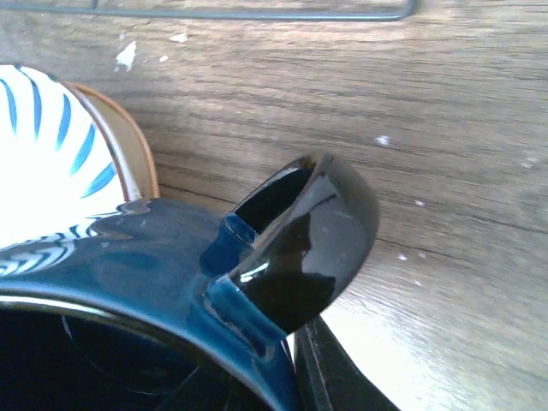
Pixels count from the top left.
> What distance is pixel x=467, y=122 from the camera at? Use centimeters. Roughly is fine.
I'd say 15 cm.
> Pixel x=71, y=180 — depth? Use centimeters. Roughly is fine.
Approximately 18 cm.
> Of the two, pixel x=419, y=161 and pixel x=54, y=380, which one is farther back?
Farther: pixel x=419, y=161
